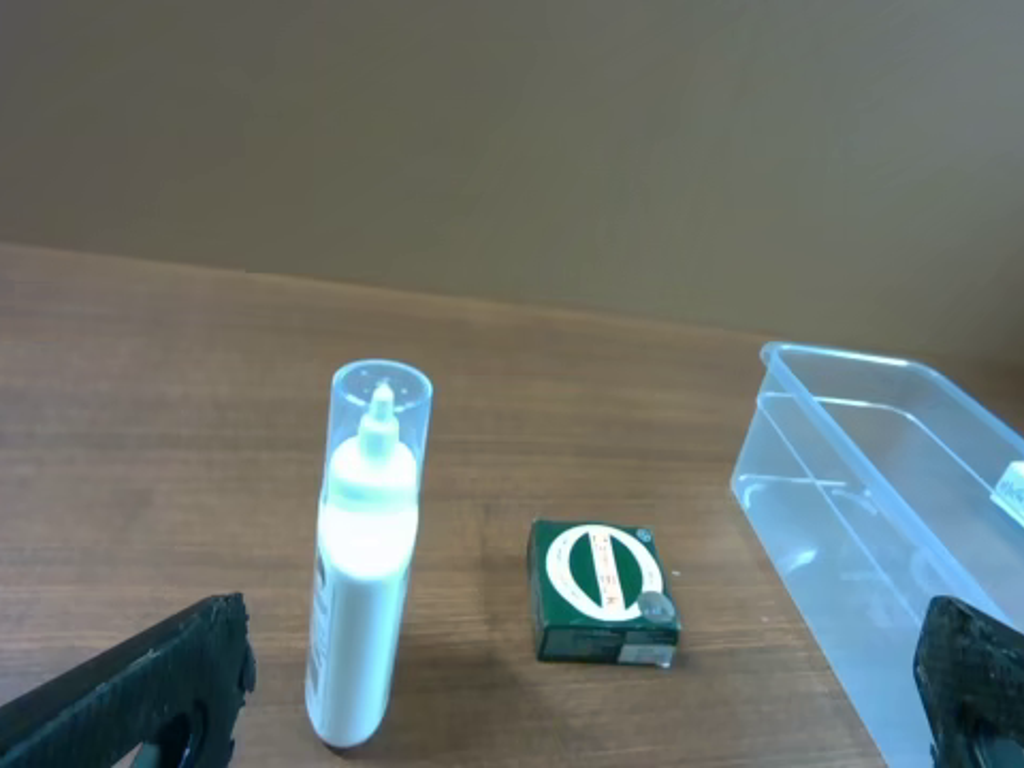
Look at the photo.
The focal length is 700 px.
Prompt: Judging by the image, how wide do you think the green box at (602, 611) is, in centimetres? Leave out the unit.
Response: 6.3

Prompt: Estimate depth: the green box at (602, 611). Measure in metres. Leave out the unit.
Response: 0.302

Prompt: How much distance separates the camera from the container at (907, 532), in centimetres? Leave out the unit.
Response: 27.7

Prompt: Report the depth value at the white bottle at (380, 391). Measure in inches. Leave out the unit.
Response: 8.1

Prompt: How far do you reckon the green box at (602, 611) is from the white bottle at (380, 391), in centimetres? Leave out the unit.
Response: 15.2

